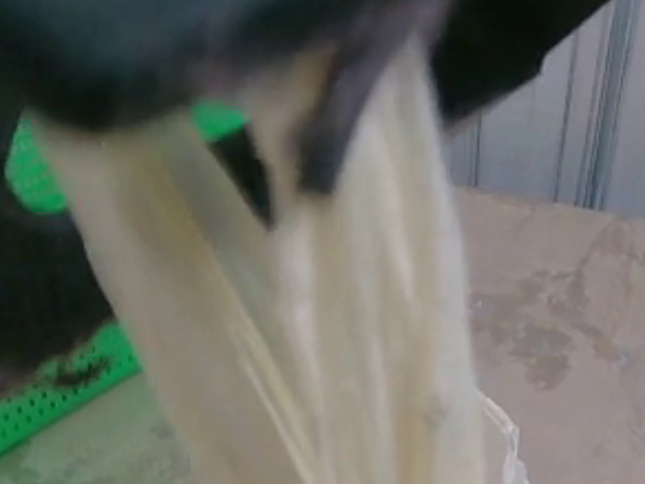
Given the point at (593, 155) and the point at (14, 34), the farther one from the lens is the point at (593, 155).
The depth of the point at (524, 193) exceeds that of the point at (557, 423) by 11.0 inches.
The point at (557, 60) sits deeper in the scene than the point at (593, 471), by 9.4 inches.
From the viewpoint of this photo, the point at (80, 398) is 20.0 inches away.
